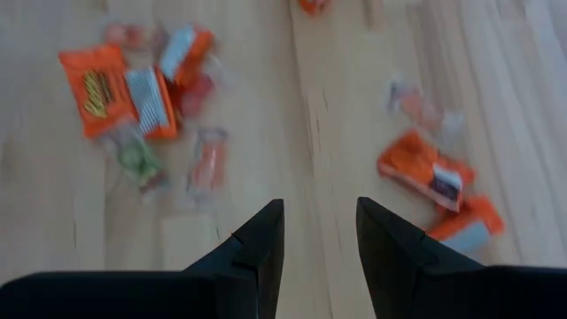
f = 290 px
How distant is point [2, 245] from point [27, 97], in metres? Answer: Just about 0.134 m.
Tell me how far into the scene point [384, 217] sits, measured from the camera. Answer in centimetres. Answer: Somewhere near 8.6 cm.
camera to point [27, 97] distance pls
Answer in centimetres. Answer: Roughly 27.1 cm from the viewpoint.
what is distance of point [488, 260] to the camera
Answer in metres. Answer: Point [488, 260] sits about 0.236 m away.
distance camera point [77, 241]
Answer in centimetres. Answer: Somewhere near 24.3 cm.
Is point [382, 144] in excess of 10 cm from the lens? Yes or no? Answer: Yes
